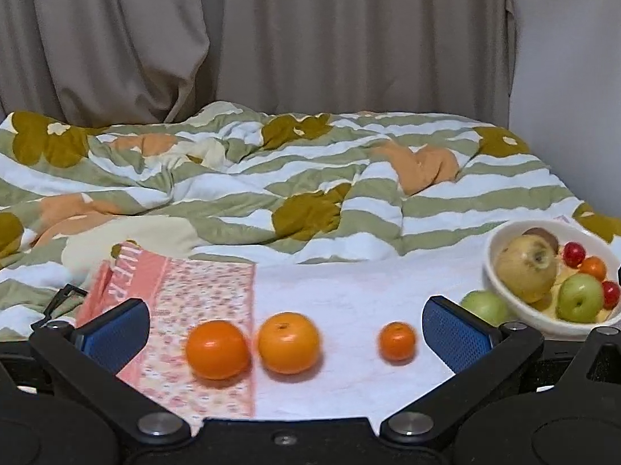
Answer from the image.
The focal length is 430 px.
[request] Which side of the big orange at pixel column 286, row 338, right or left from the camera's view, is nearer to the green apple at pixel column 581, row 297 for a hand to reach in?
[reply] right
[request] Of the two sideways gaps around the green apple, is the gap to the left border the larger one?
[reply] yes
